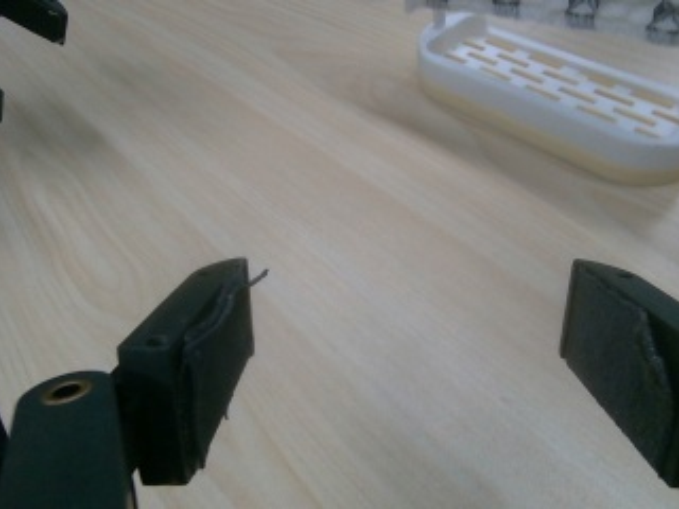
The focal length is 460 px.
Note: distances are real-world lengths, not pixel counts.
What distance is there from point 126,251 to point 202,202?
4.6 centimetres

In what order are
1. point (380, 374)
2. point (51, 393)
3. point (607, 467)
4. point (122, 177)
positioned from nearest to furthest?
1. point (51, 393)
2. point (607, 467)
3. point (380, 374)
4. point (122, 177)

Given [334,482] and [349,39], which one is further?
[349,39]

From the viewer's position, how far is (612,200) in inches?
8.27

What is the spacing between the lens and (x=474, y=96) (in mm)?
252

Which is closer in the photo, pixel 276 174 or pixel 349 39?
pixel 276 174

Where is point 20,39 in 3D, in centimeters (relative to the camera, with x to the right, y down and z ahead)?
(-28.7, -19.4, 42.9)

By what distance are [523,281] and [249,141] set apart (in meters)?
0.179

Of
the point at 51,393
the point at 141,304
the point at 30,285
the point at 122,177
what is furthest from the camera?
the point at 122,177

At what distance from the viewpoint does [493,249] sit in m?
0.206

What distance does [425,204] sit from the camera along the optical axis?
228 mm

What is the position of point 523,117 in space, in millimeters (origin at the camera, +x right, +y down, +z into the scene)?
(96, -72, 236)

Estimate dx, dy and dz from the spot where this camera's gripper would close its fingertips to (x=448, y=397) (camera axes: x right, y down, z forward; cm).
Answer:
(2.6, 4.7, 5.8)

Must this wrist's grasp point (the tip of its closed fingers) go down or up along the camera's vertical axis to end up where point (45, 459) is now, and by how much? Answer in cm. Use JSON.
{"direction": "down", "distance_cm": 1.6}

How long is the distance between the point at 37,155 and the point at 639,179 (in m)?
0.356

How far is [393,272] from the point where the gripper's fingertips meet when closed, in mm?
96

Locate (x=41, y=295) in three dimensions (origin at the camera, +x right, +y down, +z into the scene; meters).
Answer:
(-0.147, 0.021, 0.236)

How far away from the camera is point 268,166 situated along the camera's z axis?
0.265m

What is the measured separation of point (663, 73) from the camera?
0.849ft

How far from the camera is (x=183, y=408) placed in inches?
2.71

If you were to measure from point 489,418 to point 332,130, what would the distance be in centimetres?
18.4

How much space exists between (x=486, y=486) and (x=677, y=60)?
0.272m

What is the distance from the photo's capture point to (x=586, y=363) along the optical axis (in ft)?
0.287

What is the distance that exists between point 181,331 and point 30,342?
0.631 feet

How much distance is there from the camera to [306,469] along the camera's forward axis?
0.537 feet

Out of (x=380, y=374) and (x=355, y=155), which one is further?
(x=355, y=155)

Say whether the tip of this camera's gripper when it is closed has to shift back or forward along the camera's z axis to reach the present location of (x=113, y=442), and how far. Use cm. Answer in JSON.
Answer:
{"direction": "back", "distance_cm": 5.7}
